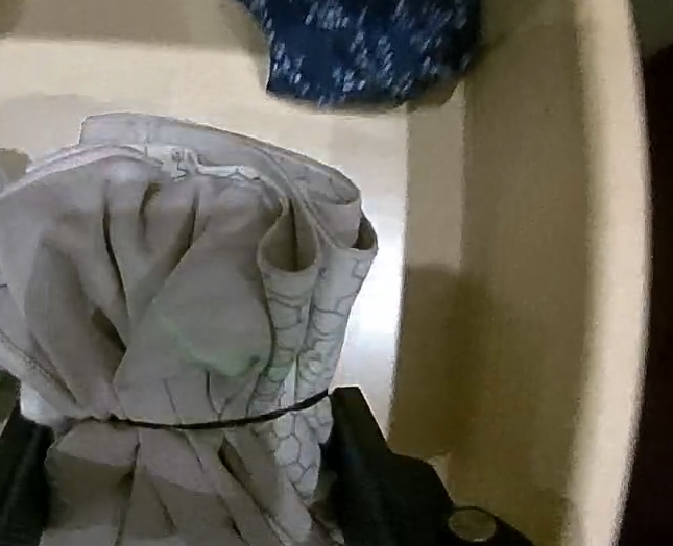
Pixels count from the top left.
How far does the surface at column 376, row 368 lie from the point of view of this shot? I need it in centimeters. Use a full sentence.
The surface at column 376, row 368 appears at a camera distance of 19.4 cm.

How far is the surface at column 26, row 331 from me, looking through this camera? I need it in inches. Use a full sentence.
Measured from the camera, the surface at column 26, row 331 is 3.8 in away.

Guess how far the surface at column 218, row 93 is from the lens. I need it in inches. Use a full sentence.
The camera sees the surface at column 218, row 93 at a depth of 7.3 in.

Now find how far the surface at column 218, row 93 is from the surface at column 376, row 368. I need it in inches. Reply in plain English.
Straight-line distance, the surface at column 376, row 368 to the surface at column 218, row 93: 3.8 in.

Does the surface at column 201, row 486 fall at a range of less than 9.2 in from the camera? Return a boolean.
True

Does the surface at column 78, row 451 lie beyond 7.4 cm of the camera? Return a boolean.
True

